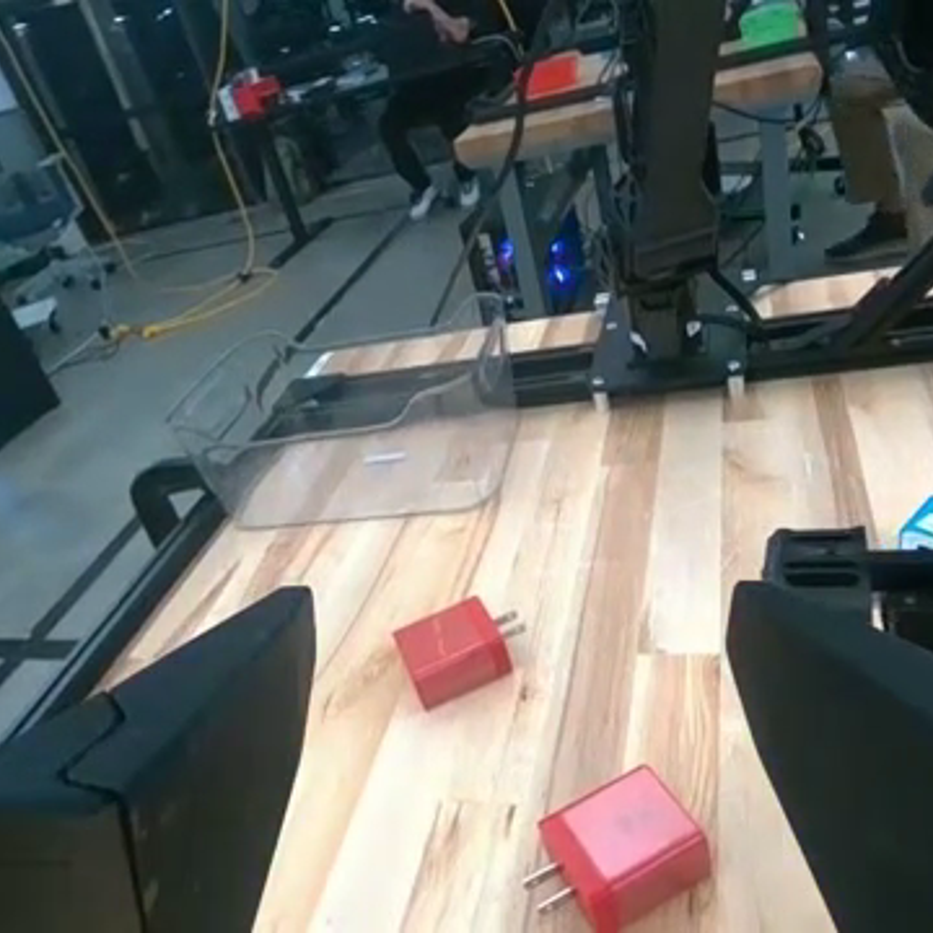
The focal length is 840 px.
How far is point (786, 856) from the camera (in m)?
0.347
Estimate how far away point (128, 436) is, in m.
3.509
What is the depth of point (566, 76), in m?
2.212
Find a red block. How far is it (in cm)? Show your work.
Pixel: (454, 649)
Edge pixels: (407, 672), (499, 630)
Apparent span = √((499 − 407)² + (672 − 630)²) = 101 px
True span ≈ 5.6 cm
Depth = focal length × true span / apparent span = 840 × 5.6 / 101 = 46.6 cm
